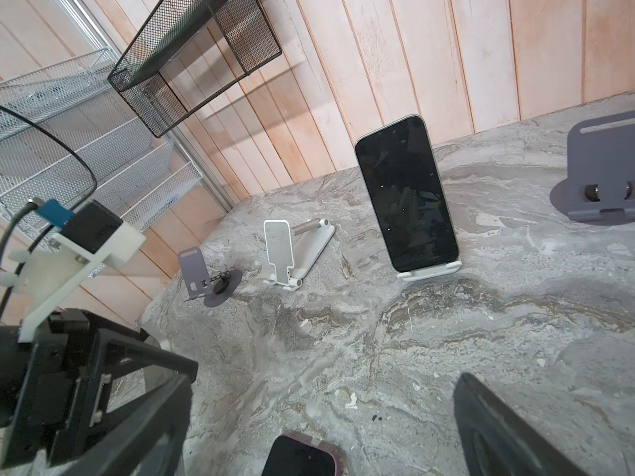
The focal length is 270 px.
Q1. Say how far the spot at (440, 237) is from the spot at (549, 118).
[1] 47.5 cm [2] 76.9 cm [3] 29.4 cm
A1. [3]

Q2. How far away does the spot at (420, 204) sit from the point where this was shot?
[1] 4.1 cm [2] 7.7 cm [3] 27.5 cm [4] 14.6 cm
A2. [3]

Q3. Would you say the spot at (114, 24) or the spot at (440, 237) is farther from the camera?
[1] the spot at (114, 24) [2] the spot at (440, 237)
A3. [1]

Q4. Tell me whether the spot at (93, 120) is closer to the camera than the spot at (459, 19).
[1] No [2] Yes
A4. [1]

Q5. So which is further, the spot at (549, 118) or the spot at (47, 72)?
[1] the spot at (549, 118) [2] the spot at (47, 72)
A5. [2]

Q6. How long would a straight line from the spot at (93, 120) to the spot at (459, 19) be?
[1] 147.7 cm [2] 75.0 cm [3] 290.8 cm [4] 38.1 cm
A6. [2]

